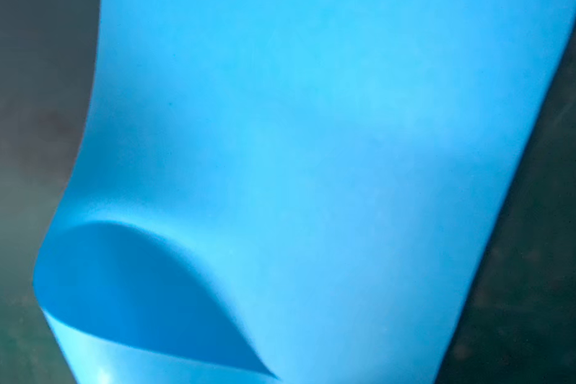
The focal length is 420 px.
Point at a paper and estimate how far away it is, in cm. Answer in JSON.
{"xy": [339, 15], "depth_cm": 7.4}
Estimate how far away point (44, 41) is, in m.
0.112
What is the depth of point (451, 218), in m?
0.075
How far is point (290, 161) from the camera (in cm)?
8.3
